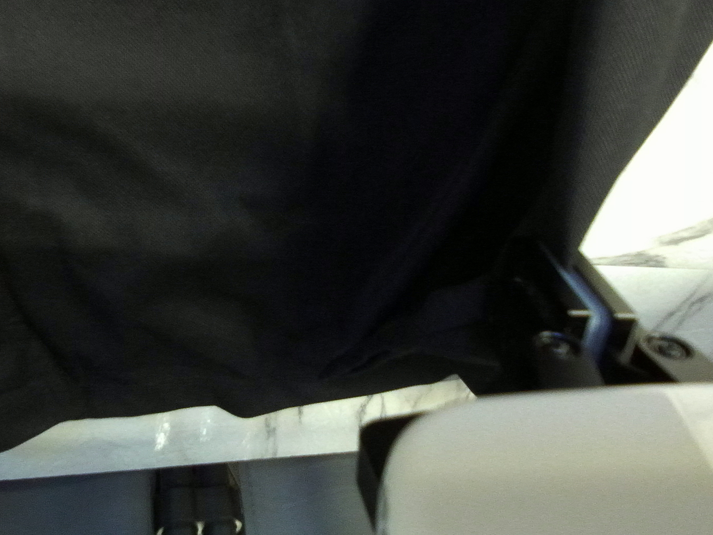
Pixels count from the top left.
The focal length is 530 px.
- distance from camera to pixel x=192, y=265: 20.7 cm
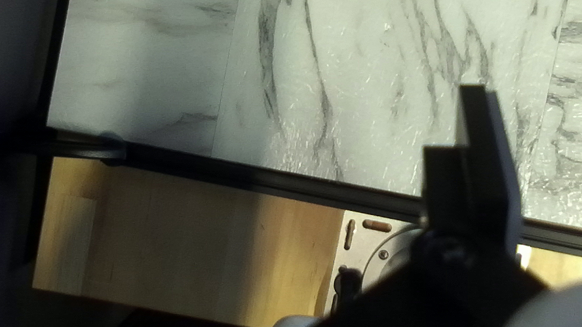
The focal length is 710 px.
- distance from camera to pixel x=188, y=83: 69.2 cm
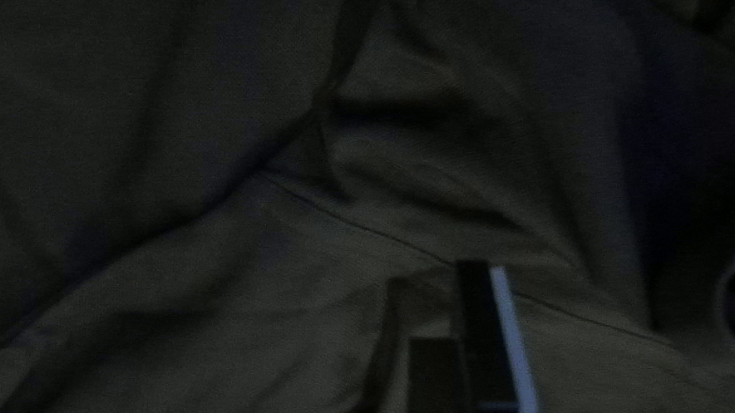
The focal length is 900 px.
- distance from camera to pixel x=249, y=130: 27.4 cm
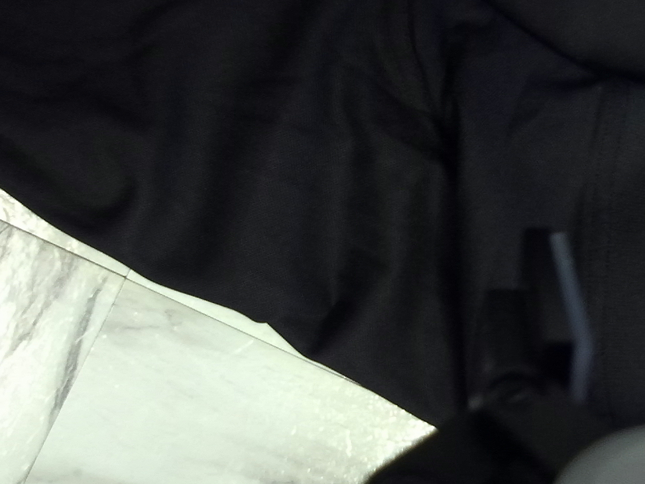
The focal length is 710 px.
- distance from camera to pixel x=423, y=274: 27.3 cm
